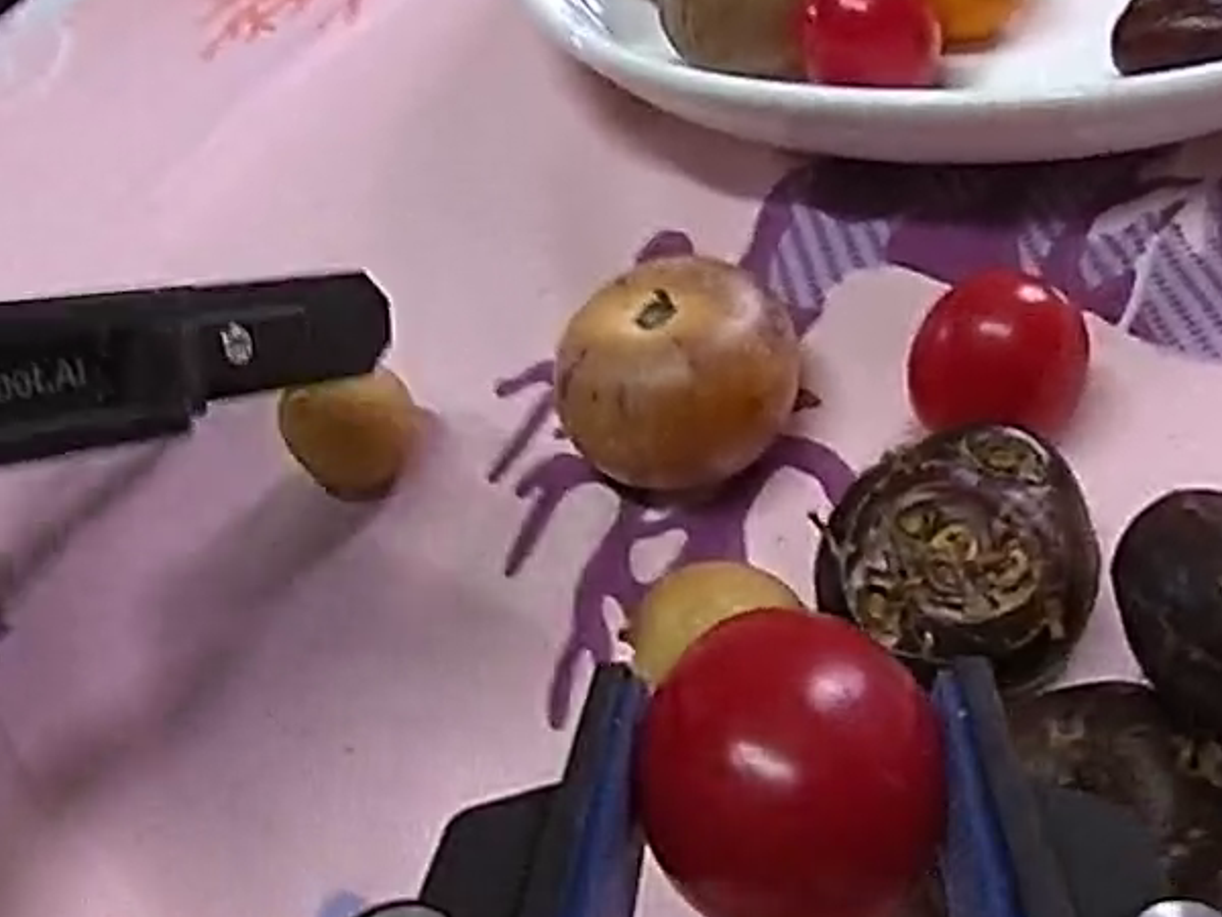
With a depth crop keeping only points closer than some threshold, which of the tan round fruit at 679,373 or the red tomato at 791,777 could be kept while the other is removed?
the red tomato
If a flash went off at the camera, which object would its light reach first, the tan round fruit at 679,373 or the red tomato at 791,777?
the red tomato
